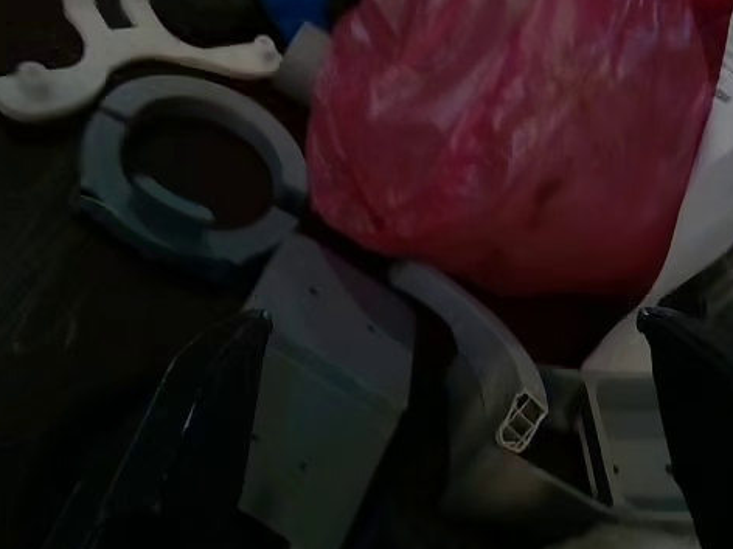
Question: I want to know how far point (201, 239) is from the camera. (in inches)
Answer: 6.6 inches

Question: In this picture, how far from the camera is point (522, 441) (inches)?
Answer: 5.8 inches

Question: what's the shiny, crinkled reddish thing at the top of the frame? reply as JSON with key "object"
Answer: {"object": "plastic bag"}

Question: which is deeper the spot at (489, 354) or point (339, 479)
Answer: the spot at (489, 354)

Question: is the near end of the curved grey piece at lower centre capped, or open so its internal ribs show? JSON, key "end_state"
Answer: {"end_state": "open"}

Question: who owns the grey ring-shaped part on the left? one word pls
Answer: Unknown

Question: I'd like to know which is nearer the camera: the red bag at (528, 107) or point (134, 34).
Answer: the red bag at (528, 107)

